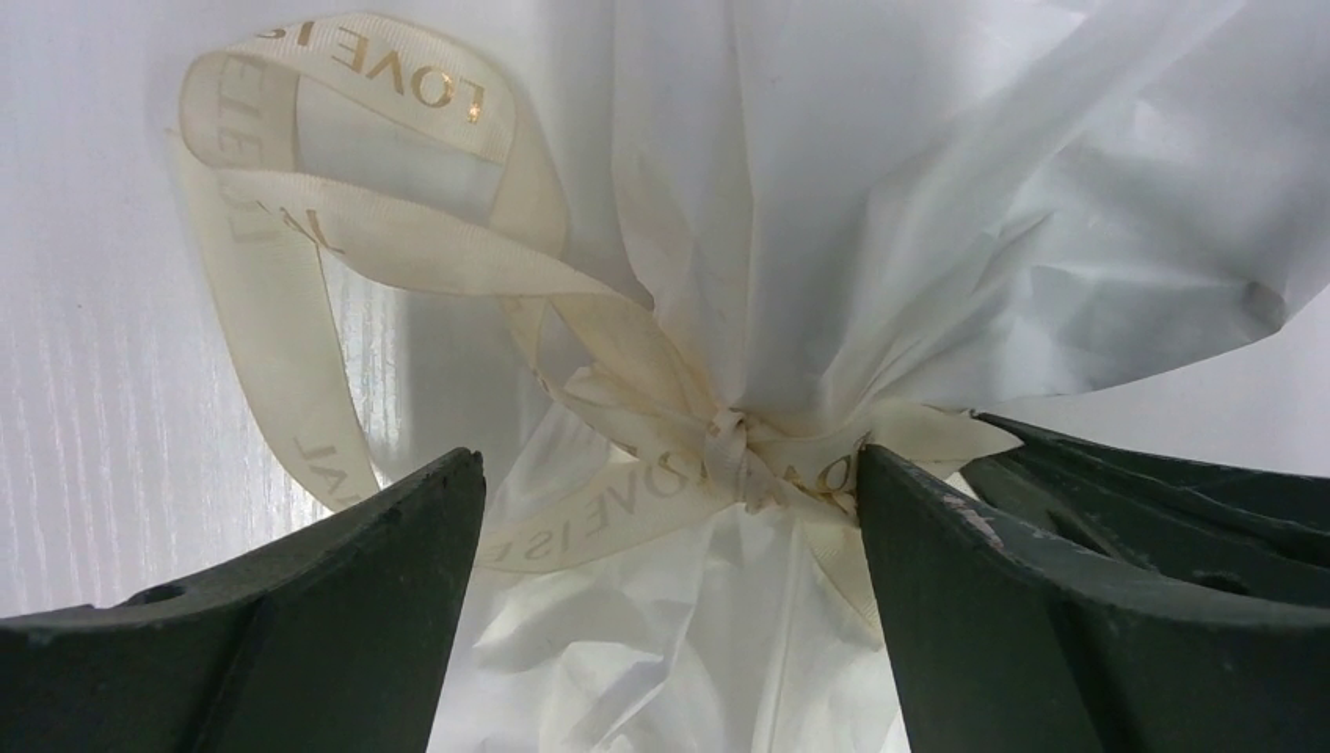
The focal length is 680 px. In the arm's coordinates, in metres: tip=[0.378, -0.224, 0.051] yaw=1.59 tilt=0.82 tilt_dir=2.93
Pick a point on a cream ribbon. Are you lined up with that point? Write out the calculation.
Cream ribbon: pixel (708, 458)
Where the gripper would land, going straight down: (660, 457)
Offset right in the picture ≈ 0.008 m
Offset up in the picture ≈ 0.001 m
Picture right, in the arm's axes = (cos(yaw), sin(yaw)) = (cos(1.59), sin(1.59)) = (-0.019, 1.000)
Picture up, in the arm's axes = (-sin(yaw), cos(yaw)) = (-1.000, -0.019)
Move = offset right · picture right + offset up · picture up = 0.008 · (-0.019, 1.000) + 0.001 · (-1.000, -0.019) = (-0.001, 0.008) m
Target = tip + move = (0.378, -0.224) + (-0.001, 0.008) = (0.377, -0.216) m
Length of the move = √((-0.001)² + 0.008²) = 0.008 m
Lined up (within 0.02 m)? 0.008 < 0.02, so yes
